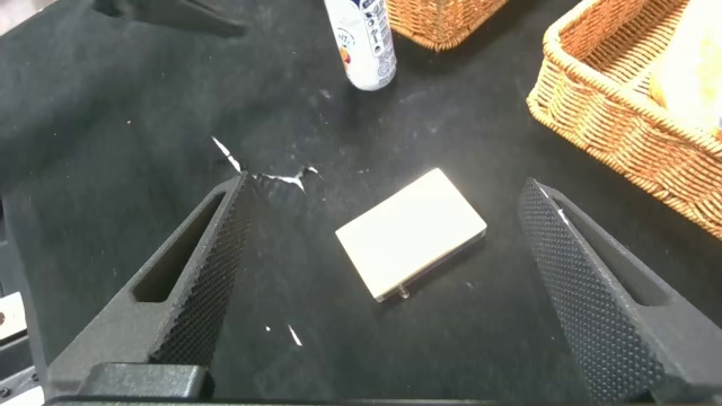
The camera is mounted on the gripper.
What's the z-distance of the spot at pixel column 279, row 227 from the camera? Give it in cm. 32.2
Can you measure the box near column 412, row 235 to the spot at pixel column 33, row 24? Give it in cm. 70.3
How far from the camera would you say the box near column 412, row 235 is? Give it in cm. 27.3
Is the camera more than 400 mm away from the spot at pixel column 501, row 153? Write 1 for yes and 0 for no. 0
